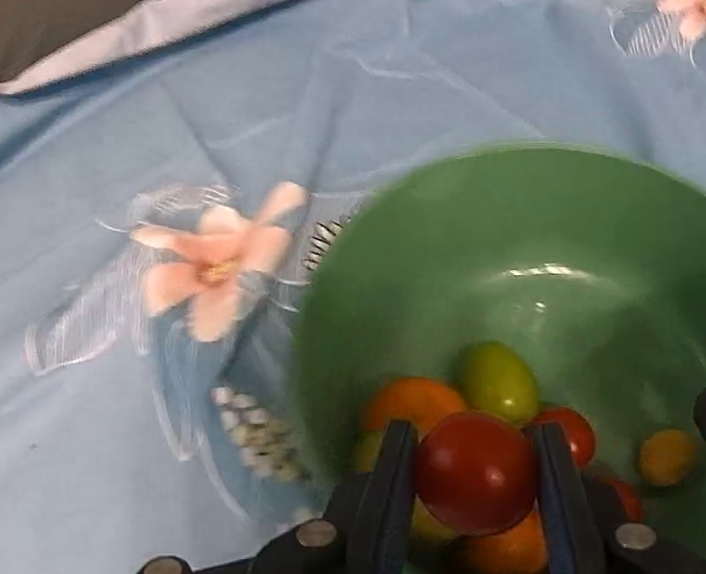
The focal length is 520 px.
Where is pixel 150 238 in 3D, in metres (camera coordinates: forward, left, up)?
(0.268, 0.113, 0.026)

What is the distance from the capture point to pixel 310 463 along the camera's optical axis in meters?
0.150

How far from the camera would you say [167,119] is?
1.249ft

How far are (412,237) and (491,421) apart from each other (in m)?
0.125

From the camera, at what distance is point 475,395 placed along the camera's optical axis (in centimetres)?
20.1

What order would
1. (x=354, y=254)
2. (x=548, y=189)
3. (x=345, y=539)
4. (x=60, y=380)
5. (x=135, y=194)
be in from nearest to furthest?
(x=345, y=539) < (x=354, y=254) < (x=548, y=189) < (x=60, y=380) < (x=135, y=194)

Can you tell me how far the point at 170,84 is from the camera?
421 mm

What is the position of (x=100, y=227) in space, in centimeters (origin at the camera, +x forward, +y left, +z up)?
(32.2, 17.5, 4.0)

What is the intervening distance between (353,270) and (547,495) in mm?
130

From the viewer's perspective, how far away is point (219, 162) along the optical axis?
33.7 cm

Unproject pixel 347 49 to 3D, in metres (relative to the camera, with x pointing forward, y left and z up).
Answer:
(0.384, 0.012, 0.189)

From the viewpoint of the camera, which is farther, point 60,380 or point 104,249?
point 104,249

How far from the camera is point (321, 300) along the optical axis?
190 millimetres

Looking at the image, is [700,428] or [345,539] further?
[700,428]

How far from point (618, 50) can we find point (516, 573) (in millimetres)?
491

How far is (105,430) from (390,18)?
386mm

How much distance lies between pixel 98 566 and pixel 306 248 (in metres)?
0.200

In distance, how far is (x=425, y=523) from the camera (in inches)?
6.17

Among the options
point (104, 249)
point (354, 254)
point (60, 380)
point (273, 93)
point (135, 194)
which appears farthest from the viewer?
point (273, 93)

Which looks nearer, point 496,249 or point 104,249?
point 496,249

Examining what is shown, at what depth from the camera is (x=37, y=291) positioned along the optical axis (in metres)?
0.289

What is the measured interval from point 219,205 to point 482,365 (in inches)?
7.36

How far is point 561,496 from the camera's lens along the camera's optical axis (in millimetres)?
80
